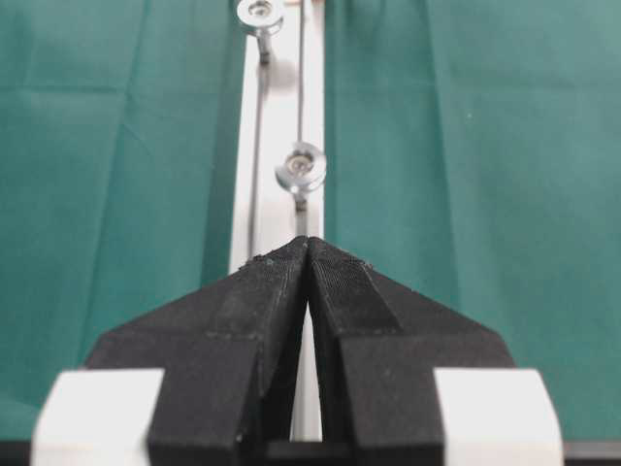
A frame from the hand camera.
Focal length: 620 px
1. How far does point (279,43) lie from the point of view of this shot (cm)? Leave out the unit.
57.7
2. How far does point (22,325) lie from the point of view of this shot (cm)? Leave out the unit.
44.4
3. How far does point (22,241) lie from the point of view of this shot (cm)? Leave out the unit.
47.9
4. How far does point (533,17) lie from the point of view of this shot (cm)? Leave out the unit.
60.8
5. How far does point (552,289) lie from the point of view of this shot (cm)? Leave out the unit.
46.0
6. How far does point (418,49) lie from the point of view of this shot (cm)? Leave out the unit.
58.4
